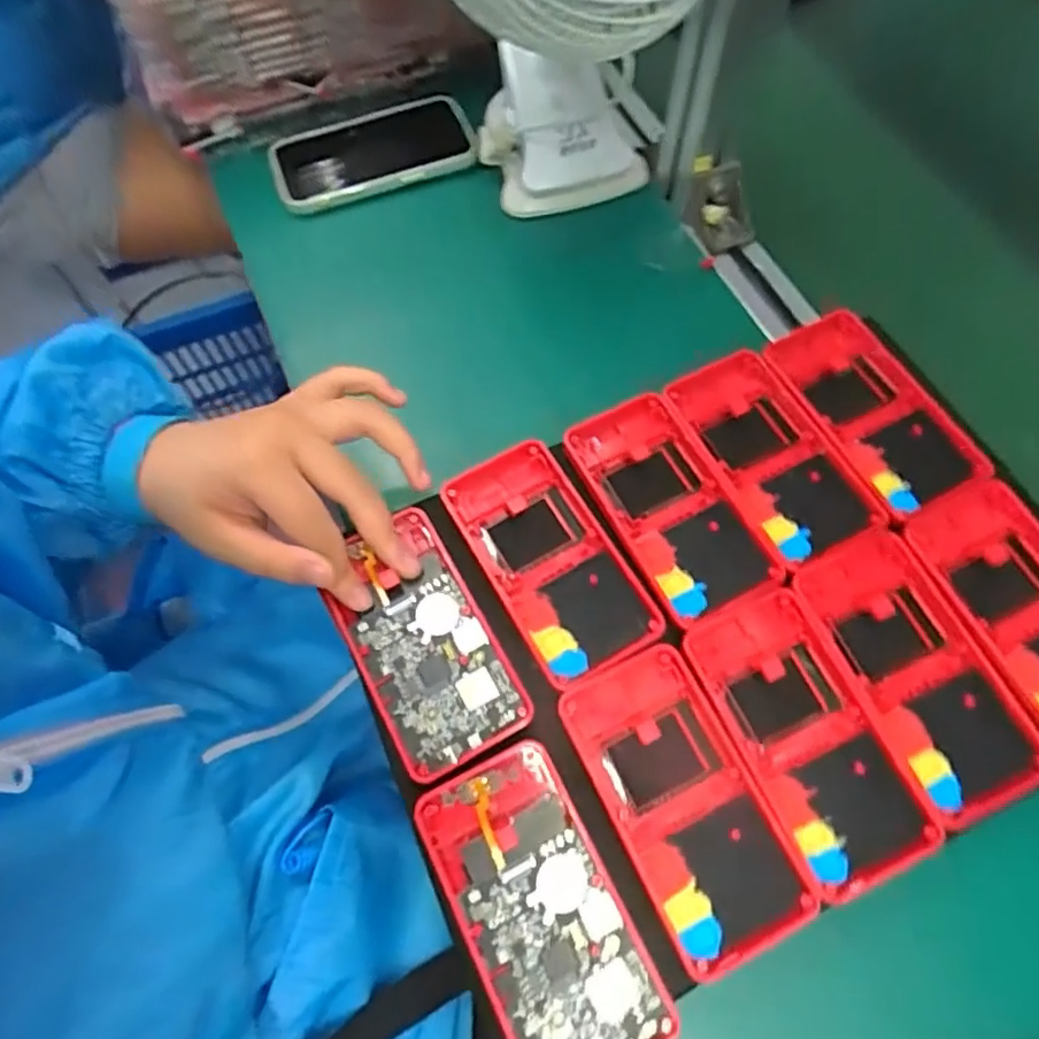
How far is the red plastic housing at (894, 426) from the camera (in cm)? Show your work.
Opposite edges: (806, 325), (946, 491)
Physical span: about 11.7 cm
Span in pixels = sqrt((946 - 806)^2 + (491 - 325)^2) = 217 px
Focal length: about 680 px
Depth = focal length * physical span / span in pixels = 680 * 11.7 / 217 = 36.7 cm
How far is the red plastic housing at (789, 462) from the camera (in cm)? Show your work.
Opposite edges: (708, 364), (837, 545)
Physical span: about 11.8 cm
Span in pixels = sqrt((837 - 708)^2 + (545 - 364)^2) = 222 px
Depth = focal length * physical span / span in pixels = 680 * 11.8 / 222 = 36.1 cm
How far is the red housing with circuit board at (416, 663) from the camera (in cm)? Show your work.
Opposite edges: (354, 536), (472, 760)
Physical span: about 11.9 cm
Span in pixels = sqrt((472 - 354)^2 + (760 - 536)^2) = 253 px
Depth = focal length * physical span / span in pixels = 680 * 11.9 / 253 = 32.0 cm
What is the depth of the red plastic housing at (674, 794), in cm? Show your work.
Opposite edges: (615, 663), (760, 954)
Physical span: about 13.8 cm
Span in pixels = sqrt((760 - 615)^2 + (954 - 663)^2) = 325 px
Depth = focal length * physical span / span in pixels = 680 * 13.8 / 325 = 28.9 cm
